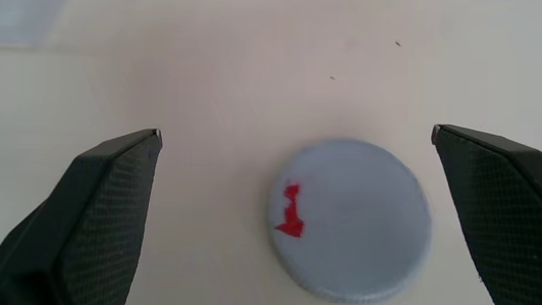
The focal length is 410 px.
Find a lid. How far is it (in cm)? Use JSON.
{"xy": [350, 218], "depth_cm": 12.3}
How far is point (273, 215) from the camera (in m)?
0.126
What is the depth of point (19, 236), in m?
0.060
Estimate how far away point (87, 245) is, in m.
0.062
